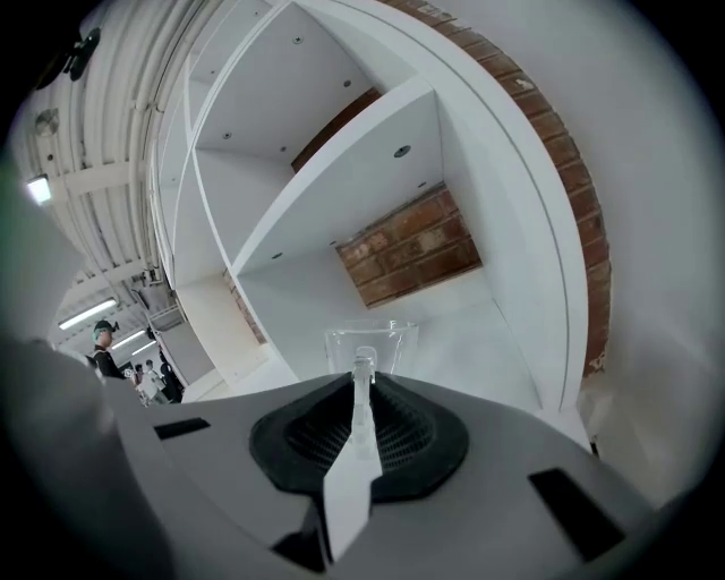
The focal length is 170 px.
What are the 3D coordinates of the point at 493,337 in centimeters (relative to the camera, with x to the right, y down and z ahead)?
(18.3, 6.8, 20.5)

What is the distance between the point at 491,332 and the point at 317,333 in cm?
26.6

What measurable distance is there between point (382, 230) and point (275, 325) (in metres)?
0.322

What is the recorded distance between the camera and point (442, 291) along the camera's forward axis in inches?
12.53

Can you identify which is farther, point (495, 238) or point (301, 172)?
point (495, 238)

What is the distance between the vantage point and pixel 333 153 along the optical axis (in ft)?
0.295

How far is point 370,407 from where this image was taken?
100 mm

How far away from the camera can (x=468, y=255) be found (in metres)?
0.343

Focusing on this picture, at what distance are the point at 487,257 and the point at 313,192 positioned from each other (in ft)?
0.732

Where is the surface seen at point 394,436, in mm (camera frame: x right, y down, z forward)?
(17, 82, 77)

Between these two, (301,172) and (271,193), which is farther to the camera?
(271,193)

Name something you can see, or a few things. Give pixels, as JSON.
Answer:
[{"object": "cup", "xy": [370, 344]}]

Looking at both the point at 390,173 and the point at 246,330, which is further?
the point at 246,330

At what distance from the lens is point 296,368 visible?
0.211m

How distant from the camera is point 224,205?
0.196m

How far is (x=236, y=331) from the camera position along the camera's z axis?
2.344ft

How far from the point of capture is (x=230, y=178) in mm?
212

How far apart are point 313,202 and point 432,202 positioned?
1.010 ft
